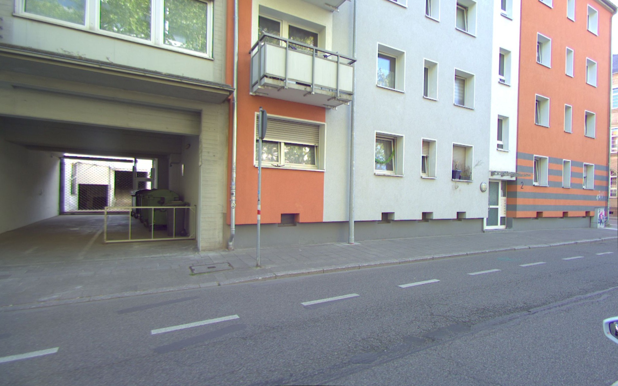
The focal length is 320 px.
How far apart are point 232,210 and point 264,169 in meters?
1.32

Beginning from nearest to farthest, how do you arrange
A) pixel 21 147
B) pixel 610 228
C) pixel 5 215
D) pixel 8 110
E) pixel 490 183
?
pixel 8 110, pixel 5 215, pixel 21 147, pixel 490 183, pixel 610 228

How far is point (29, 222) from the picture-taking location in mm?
12146

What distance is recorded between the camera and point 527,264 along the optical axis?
287 inches

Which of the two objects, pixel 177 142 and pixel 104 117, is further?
pixel 177 142

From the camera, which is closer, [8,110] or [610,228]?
[8,110]

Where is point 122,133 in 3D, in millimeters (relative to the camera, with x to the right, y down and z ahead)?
(-6736, -2143, 11323)

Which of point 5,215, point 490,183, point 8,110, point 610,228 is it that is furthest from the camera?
point 610,228

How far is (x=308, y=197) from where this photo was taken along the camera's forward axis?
9.02 meters

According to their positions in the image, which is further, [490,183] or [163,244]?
[490,183]

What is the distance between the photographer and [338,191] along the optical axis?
31.2 ft

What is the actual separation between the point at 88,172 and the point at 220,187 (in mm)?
24597

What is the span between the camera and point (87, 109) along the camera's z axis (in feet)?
23.1

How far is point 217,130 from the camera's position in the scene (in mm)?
7924

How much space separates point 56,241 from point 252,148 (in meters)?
5.42

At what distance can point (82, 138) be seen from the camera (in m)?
10.8

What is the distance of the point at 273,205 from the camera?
334 inches

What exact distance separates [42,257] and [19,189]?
7459 millimetres

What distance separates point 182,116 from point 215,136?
40.9 inches

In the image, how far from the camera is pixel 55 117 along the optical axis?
679 centimetres

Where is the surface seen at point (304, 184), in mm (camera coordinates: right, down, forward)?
(-178, -284, 8960)

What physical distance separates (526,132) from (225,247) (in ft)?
47.3

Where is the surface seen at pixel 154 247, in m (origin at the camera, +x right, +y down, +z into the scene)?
(-3.79, 1.20, 7.64)
